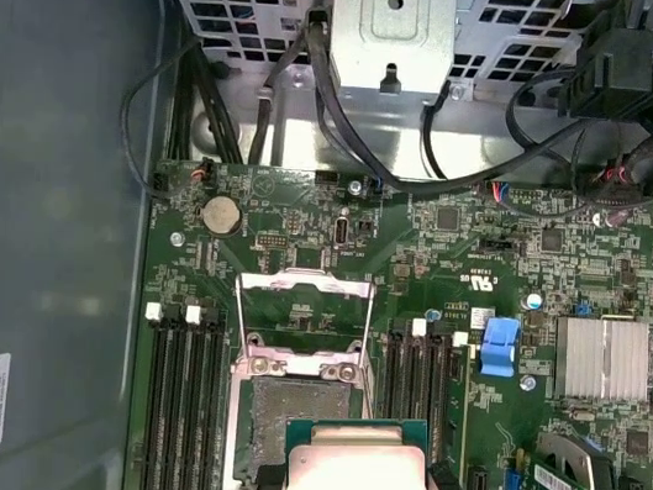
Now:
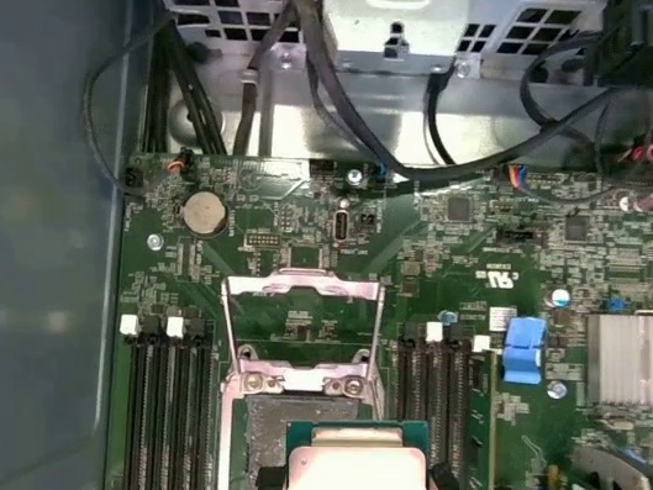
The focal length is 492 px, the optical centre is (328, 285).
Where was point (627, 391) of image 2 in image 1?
[590, 387]
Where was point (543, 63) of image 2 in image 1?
[530, 89]
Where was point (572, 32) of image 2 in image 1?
[553, 65]
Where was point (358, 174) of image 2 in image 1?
[358, 185]
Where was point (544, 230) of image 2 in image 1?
[523, 240]
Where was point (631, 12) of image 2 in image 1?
[596, 58]
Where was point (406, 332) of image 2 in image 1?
[395, 327]
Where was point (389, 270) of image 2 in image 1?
[383, 271]
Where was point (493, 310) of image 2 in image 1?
[474, 310]
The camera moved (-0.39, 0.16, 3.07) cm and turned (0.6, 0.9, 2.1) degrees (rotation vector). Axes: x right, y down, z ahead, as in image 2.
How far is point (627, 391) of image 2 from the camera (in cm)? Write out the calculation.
Same point in image 1: (590, 387)
Lens distortion: small
With the camera's turn undone = (590, 387) rotated by (-0.6, -0.9, -2.1) degrees = (584, 382)
Disparity in x = 584 − 627 = -43 px
Pixels from centre = 584 − 328 = 256 px
Depth = (focal length × move right − pixels from centre × move ahead) / disparity = (492 × (-0.39) − 256 × 3.07) / (-43) = (-191.88 − 785.92) / (-43) = -977.8 / (-43) = 22.7 cm
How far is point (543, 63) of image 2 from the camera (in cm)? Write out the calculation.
Same point in image 1: (530, 89)
Lens distortion: small
With the camera's turn undone = (530, 89) rotated by (-0.6, -0.9, -2.1) degrees = (513, 89)
Disparity in x = 513 − 543 = -30 px
Pixels from centre = 513 − 328 = 185 px
Depth = (focal length × move right − pixels from centre × move ahead) / disparity = (492 × (-0.39) − 185 × 3.07) / (-30) = (-191.88 − 567.95) / (-30) = -759.83 / (-30) = 25.3 cm
